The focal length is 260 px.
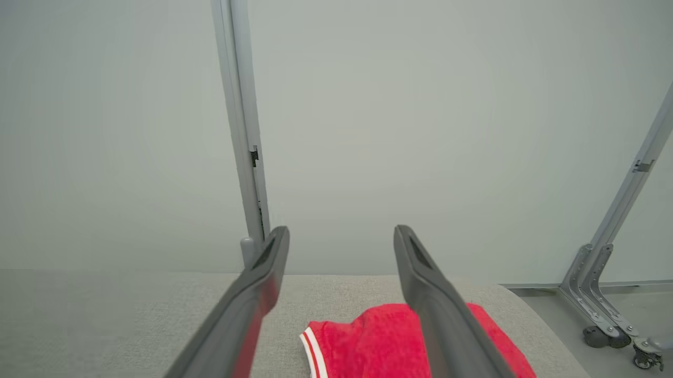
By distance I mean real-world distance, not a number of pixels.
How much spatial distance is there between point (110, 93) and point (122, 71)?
0.06 m

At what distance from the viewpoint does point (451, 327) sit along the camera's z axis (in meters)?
0.06

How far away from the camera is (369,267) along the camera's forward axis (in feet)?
2.58

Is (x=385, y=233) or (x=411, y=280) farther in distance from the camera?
(x=385, y=233)

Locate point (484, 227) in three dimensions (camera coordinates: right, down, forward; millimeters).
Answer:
(430, 49, 746)

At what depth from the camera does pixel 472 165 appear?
0.66m

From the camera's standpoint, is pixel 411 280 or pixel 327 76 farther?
pixel 327 76

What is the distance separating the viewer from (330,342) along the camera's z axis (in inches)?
10.33

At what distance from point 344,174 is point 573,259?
2.714 feet

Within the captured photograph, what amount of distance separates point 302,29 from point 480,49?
0.37 metres

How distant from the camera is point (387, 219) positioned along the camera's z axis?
71.5cm

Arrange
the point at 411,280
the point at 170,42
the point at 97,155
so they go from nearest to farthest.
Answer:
the point at 411,280
the point at 170,42
the point at 97,155

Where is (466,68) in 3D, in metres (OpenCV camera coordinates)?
(0.281, -0.308, 0.552)

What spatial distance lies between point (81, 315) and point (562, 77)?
99.7cm

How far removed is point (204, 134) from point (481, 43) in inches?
24.95

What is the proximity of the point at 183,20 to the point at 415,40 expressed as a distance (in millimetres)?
459

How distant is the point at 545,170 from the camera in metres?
0.68

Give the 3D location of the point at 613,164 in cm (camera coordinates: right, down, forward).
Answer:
(76.2, -12.6, 67.8)

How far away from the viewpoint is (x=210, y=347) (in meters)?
0.06

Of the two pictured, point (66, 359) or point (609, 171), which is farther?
point (609, 171)

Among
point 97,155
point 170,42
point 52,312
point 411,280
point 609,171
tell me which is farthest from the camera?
point 609,171

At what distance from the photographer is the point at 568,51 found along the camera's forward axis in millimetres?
544

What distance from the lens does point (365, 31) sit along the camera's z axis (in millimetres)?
511
